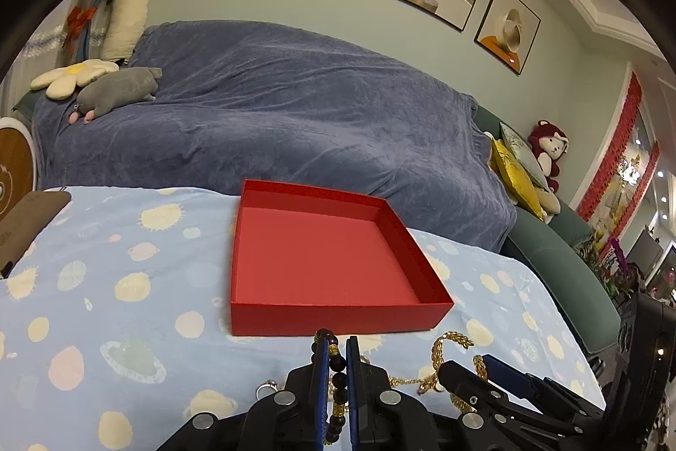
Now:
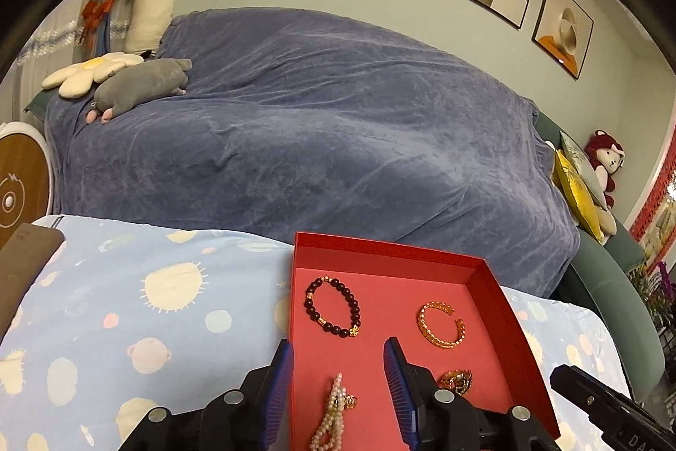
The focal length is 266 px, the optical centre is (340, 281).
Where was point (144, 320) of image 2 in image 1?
[140, 235]
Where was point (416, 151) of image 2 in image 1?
[351, 142]
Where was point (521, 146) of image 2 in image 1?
[456, 136]
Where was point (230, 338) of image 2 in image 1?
[199, 240]
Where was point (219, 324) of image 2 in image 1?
[192, 234]
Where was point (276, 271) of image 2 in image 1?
[231, 208]
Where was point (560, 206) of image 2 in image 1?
[495, 186]
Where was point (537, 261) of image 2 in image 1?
[472, 233]
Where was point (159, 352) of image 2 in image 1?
[151, 249]
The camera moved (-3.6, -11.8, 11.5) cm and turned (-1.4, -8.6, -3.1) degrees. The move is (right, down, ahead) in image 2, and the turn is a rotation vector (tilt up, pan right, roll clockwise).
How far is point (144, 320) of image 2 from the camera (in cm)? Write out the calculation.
In image 1: (140, 235)
Lens distortion: too large to triangulate
Depth: about 19.6 cm
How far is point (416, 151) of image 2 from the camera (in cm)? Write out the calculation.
In image 1: (351, 142)
Lens distortion: too large to triangulate
Depth: about 73.0 cm
